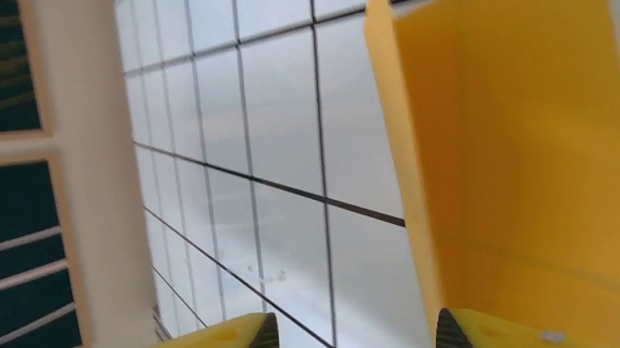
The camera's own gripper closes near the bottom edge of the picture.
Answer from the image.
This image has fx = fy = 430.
Question: How far in front of the tool tip does the thin orange-yellow paper sheet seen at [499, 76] sit along the gripper's axis, ignoring sideways offset (cm)?
Answer: 8.4 cm

Question: In this picture, the thin orange-yellow paper sheet is left of the gripper or right?
Answer: right

Question: Up or down, and how much, to bring the fingers in line with the thin orange-yellow paper sheet in the wrist camera picture (cm)?
Answer: up by 3.6 cm

